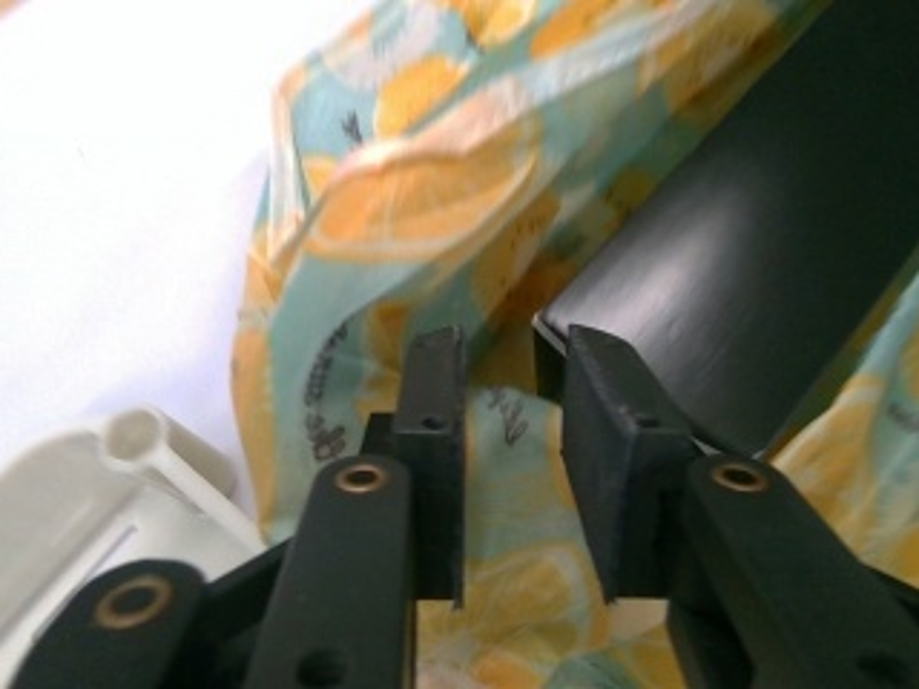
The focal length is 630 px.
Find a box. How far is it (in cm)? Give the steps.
Location: (791, 245)
Edge pixels: (731, 112), (916, 248)
Apparent size = √((916 − 731)² + (248 − 112)²) = 230 px
True size ≈ 4.7 cm
Distance = focal length × true size ÷ apparent size = 630 × 4.7 ÷ 230 = 12.9 cm
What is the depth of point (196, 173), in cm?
23.1
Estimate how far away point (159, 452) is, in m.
0.139
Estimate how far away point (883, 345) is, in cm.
12.6
